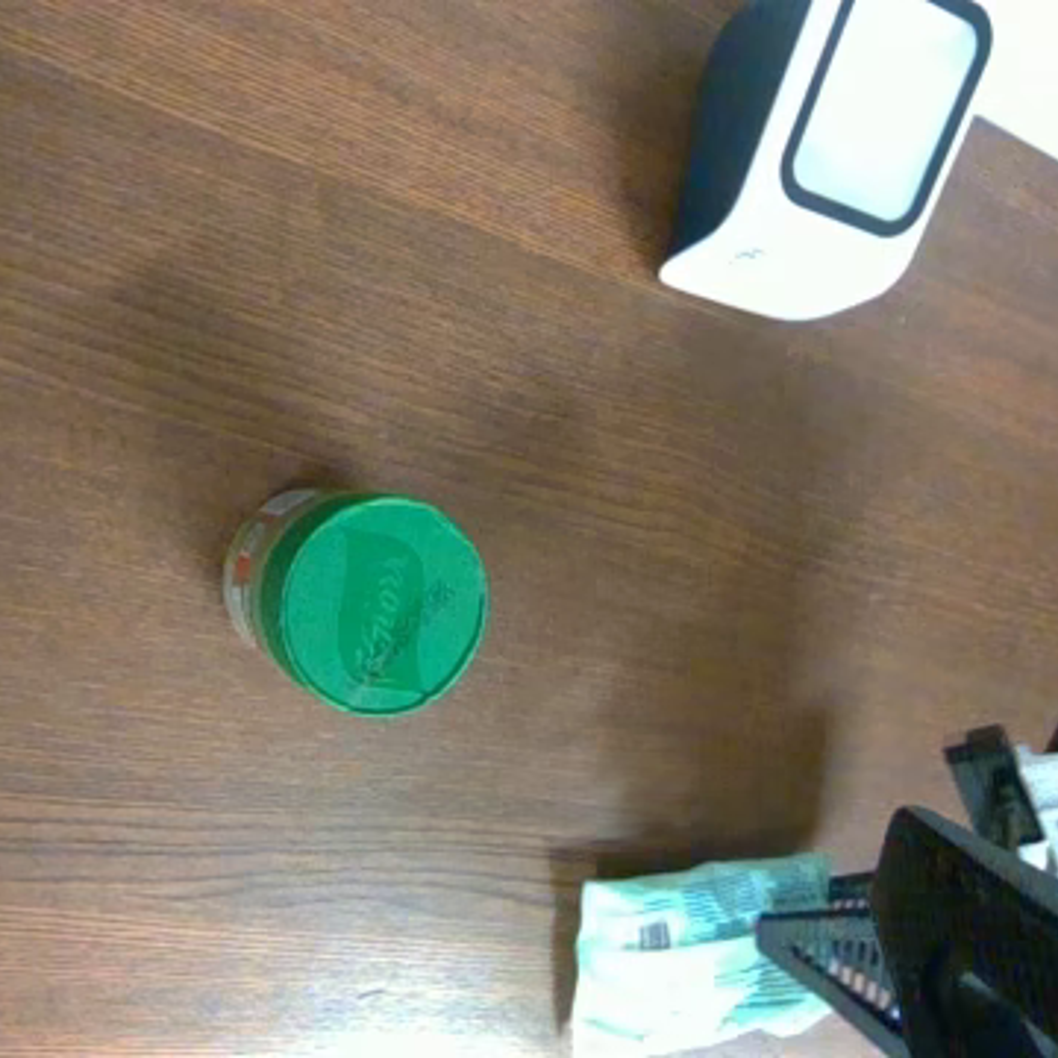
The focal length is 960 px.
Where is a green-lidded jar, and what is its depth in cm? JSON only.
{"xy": [354, 562], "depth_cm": 27.6}
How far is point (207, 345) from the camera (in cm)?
33.7
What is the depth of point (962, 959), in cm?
8.0
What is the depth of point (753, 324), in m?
0.430
